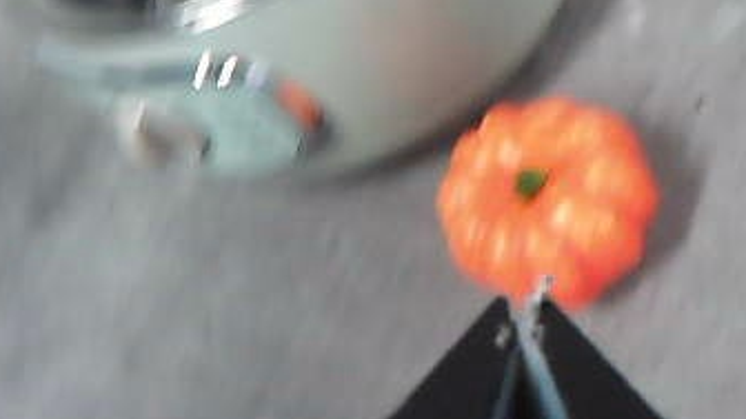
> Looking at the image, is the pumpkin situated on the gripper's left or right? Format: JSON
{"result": "right"}
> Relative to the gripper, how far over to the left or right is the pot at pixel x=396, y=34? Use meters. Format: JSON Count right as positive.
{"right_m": -0.046}
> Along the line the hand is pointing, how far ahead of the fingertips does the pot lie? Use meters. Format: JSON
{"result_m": 0.248}
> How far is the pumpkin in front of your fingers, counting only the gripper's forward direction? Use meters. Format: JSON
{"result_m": 0.210}
